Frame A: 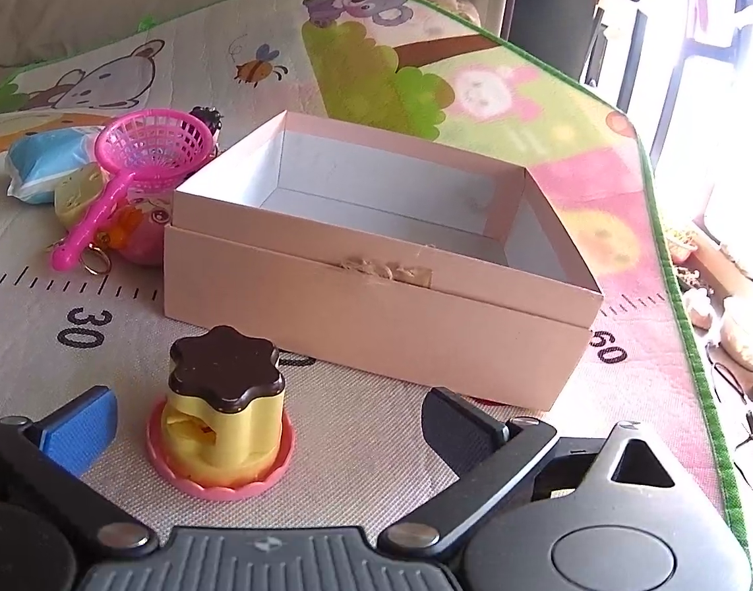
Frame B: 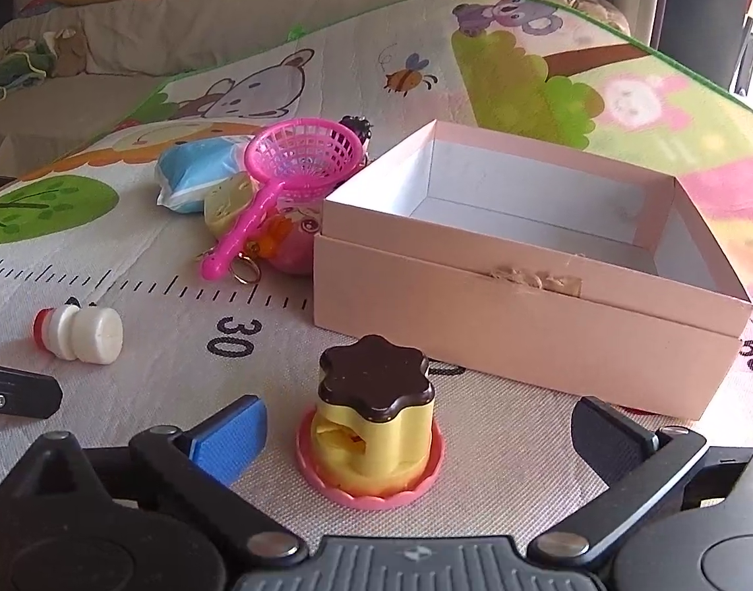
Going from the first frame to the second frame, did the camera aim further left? yes
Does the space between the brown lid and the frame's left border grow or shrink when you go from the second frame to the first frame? shrink
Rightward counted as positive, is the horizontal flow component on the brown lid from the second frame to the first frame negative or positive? negative
